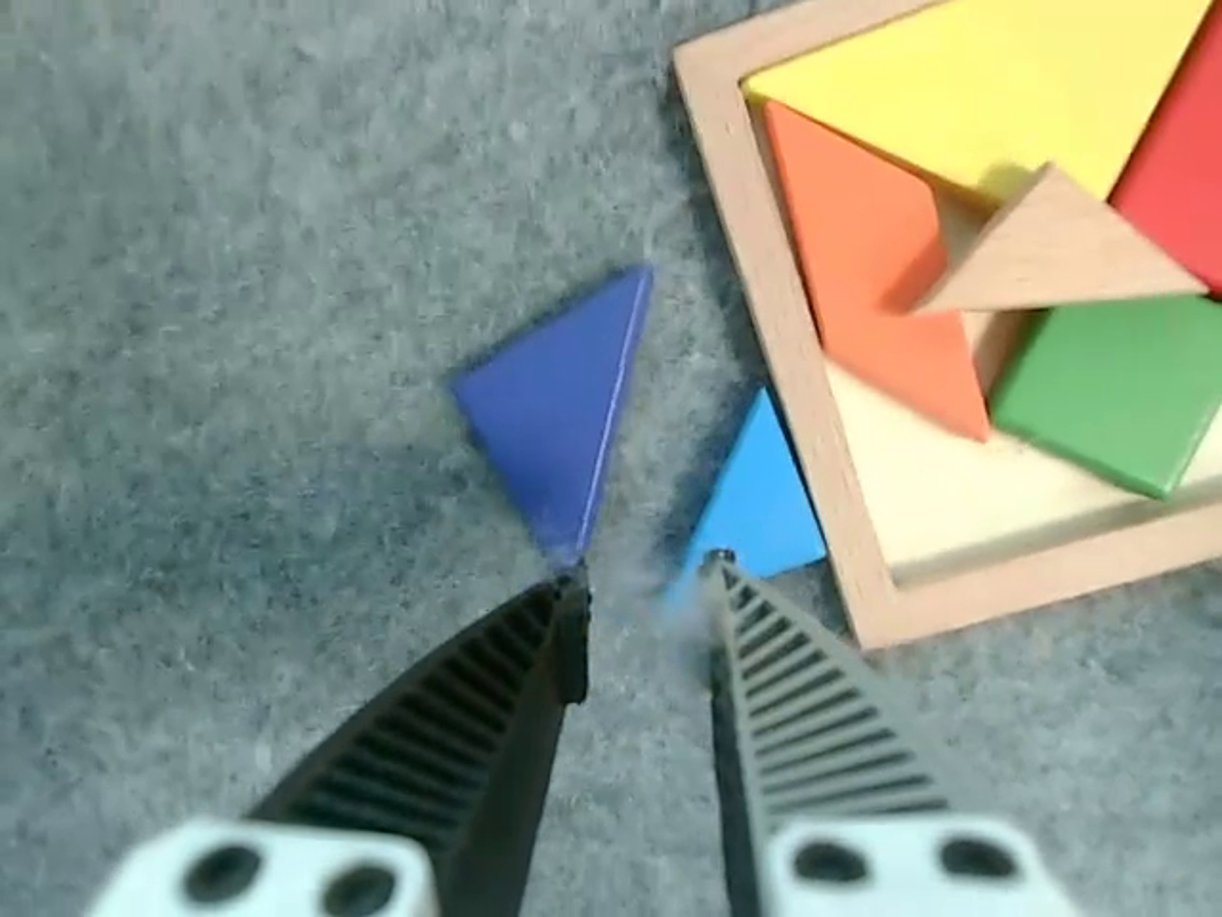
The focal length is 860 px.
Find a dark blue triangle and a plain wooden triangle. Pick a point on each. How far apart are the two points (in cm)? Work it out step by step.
Dark blue triangle: pixel (556, 411), depth ≈ 17.0 cm
Plain wooden triangle: pixel (1060, 247), depth ≈ 14.8 cm
Gap across the image ≈ 9.2 cm
Depth gap = 17.0 - 14.8 = 2.2 cm
Straight-line distance = √(gap across the image² + depth gap²) = √(9.2² + 2.2²) = 9.5 cm
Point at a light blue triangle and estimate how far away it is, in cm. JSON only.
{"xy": [758, 512], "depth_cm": 16.5}
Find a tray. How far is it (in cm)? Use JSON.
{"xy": [1032, 568], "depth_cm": 16.0}
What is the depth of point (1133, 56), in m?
0.152
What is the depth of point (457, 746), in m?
0.094
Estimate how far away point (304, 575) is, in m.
0.189
